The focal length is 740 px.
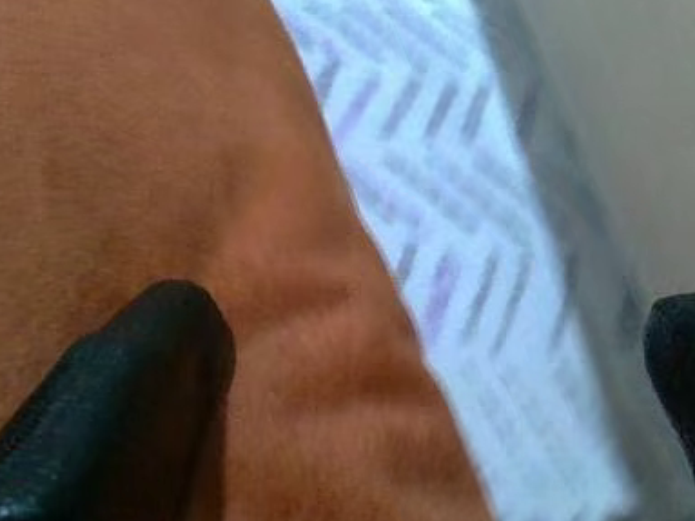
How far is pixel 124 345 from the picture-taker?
3.31 inches

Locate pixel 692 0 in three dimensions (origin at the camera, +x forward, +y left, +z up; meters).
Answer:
(0.121, -0.058, 0.044)

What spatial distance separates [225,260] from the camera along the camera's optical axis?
0.116m

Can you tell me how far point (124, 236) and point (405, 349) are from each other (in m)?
0.046

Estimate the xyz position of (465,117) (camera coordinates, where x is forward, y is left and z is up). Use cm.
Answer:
(25.5, -4.1, 5.0)

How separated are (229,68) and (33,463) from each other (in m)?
0.093

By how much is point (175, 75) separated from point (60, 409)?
74 mm

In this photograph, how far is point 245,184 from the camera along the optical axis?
12.5 centimetres

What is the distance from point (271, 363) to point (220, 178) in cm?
3.4

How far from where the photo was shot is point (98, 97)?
117 millimetres

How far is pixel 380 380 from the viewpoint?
111 mm

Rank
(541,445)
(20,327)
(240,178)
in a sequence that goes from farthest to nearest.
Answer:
(541,445) > (240,178) > (20,327)

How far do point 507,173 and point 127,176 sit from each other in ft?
0.518

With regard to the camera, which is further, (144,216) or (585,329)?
(585,329)

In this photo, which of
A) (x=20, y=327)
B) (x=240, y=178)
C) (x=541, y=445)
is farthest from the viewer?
(x=541, y=445)

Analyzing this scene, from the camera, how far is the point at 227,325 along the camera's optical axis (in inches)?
4.21

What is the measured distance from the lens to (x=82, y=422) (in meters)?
0.070

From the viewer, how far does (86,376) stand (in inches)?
3.04

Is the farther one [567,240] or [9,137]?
[567,240]

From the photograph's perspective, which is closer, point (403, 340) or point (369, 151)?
point (403, 340)

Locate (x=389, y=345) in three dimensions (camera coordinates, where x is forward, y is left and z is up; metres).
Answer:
(0.116, -0.007, -0.013)

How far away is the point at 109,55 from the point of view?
123 millimetres
